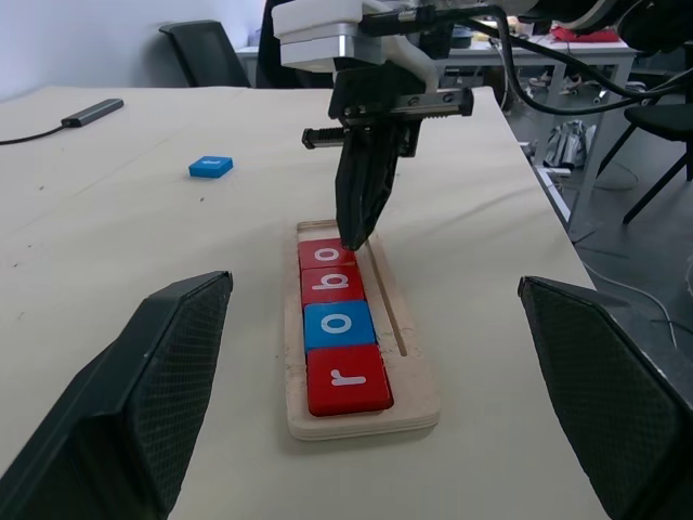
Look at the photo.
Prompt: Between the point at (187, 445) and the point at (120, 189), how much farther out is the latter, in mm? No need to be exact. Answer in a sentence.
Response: Relative to the point at (187, 445), the point at (120, 189) is further back by 339 millimeters.

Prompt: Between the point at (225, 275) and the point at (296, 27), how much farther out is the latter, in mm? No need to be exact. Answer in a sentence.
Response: Relative to the point at (225, 275), the point at (296, 27) is further back by 92 millimeters.

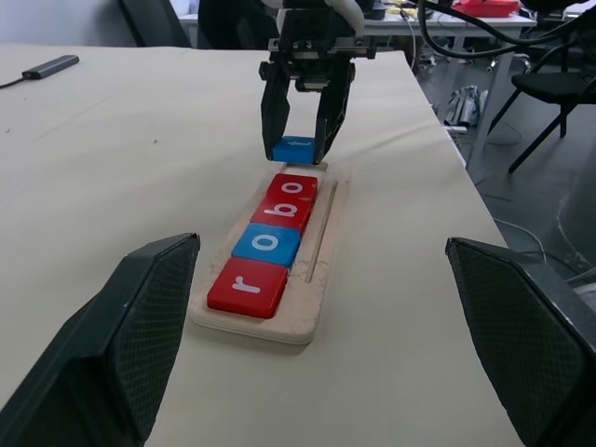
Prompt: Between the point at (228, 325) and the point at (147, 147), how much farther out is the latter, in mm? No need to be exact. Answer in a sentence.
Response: Relative to the point at (228, 325), the point at (147, 147) is further back by 189 millimeters.

